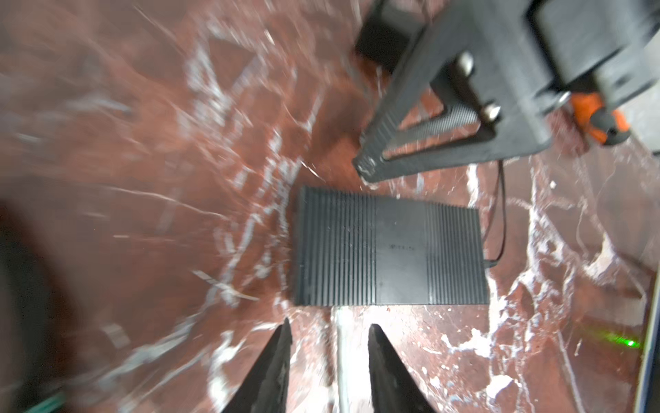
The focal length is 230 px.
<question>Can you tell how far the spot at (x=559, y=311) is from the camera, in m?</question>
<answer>about 0.220 metres</answer>
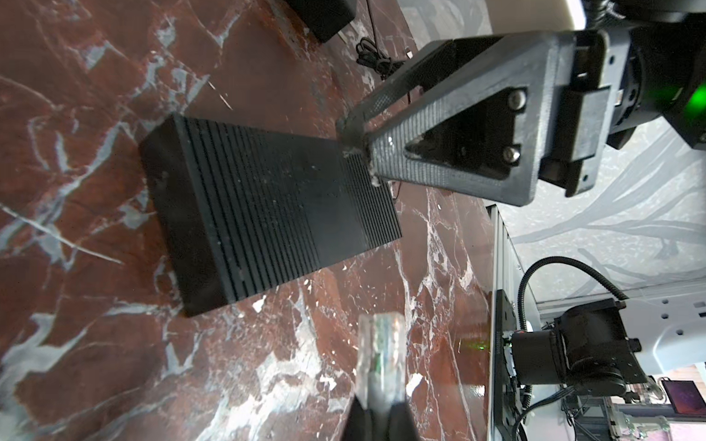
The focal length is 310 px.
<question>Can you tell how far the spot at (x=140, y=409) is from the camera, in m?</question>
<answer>about 0.107 metres</answer>
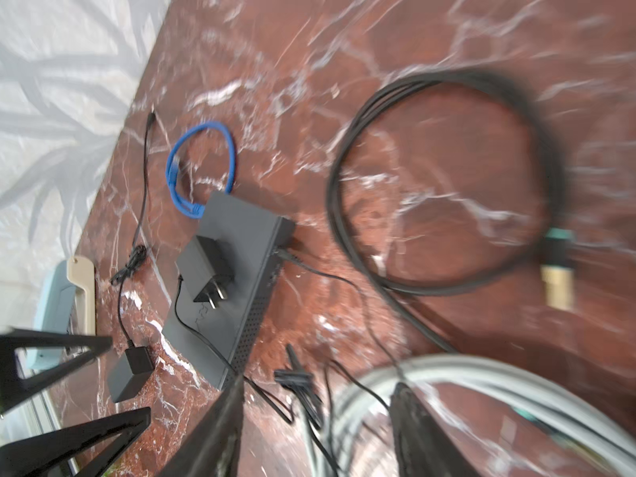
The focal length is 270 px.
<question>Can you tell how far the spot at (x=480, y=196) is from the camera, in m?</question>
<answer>about 0.191 metres</answer>
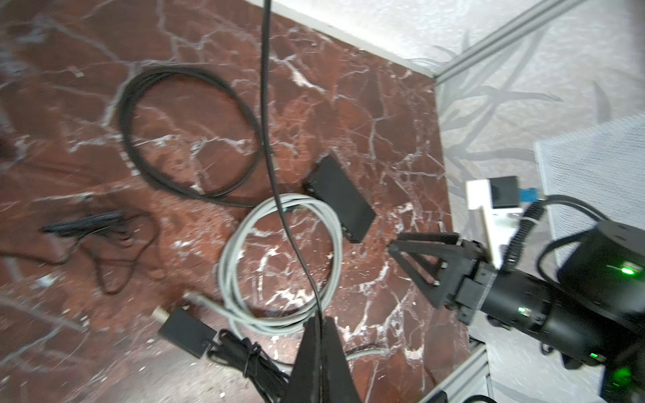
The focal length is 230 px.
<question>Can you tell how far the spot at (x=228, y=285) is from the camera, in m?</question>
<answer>about 0.287 metres</answer>
